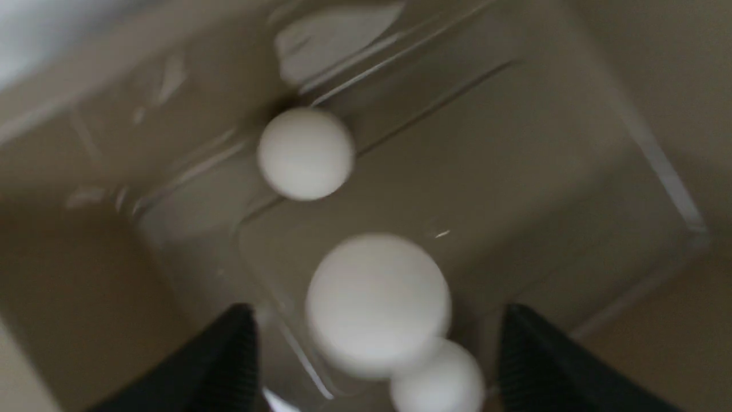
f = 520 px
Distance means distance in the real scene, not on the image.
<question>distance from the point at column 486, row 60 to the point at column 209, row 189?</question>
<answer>14.5 centimeters</answer>
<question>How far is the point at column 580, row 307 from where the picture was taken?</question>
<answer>25.6 centimeters</answer>
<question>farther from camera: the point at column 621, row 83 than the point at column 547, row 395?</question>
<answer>yes</answer>
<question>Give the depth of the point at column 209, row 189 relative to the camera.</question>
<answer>22.8 centimeters</answer>
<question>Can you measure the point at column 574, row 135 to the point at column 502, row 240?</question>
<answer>6.5 centimeters</answer>
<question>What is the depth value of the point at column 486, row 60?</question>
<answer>25.3 centimeters</answer>
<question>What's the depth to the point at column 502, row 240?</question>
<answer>25.1 centimeters</answer>
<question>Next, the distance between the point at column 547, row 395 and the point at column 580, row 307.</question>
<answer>18.0 centimeters</answer>
